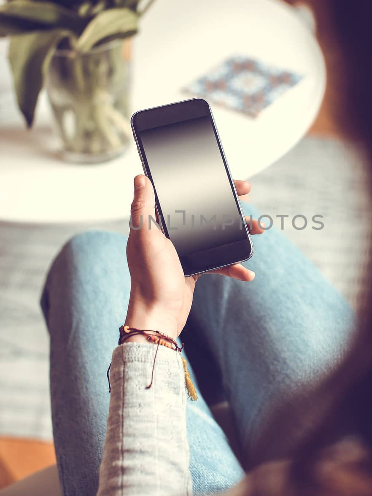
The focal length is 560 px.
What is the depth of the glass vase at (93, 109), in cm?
75.3
